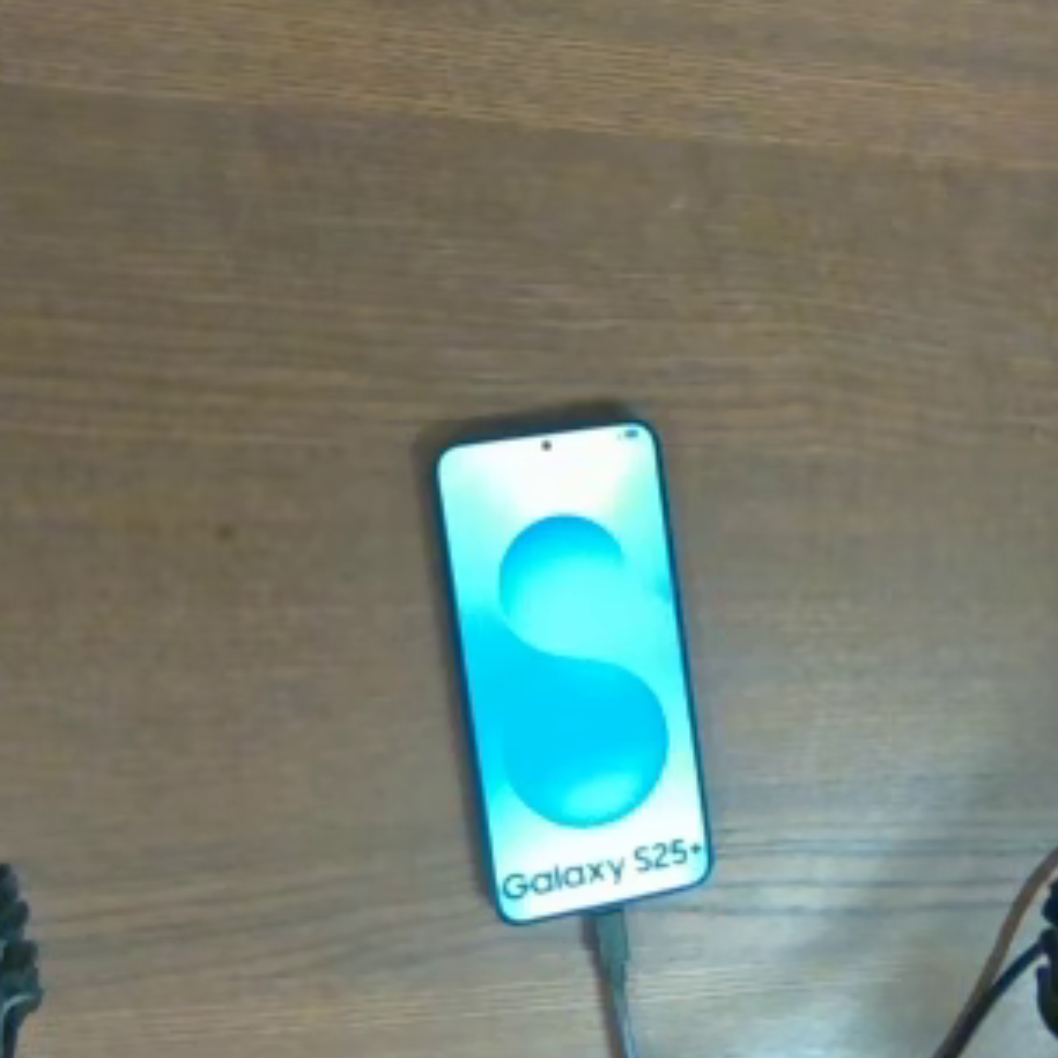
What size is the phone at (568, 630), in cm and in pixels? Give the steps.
True span ≈ 15.8 cm
Edges: (542, 430), (605, 908)
Span in pixels = √((605 − 542)² + (908 − 430)²) = 482 px
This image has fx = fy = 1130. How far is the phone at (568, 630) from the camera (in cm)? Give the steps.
Distance = focal length × true span ÷ span in pixels = 1130 × 15.8 ÷ 482 = 37.0 cm
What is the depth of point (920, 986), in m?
0.410
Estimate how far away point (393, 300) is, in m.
0.360
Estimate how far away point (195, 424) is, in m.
0.347
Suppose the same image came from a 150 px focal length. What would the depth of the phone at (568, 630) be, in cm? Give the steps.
Distance = focal length × true span ÷ span in pixels = 150 × 15.8 ÷ 482 = 4.9 cm
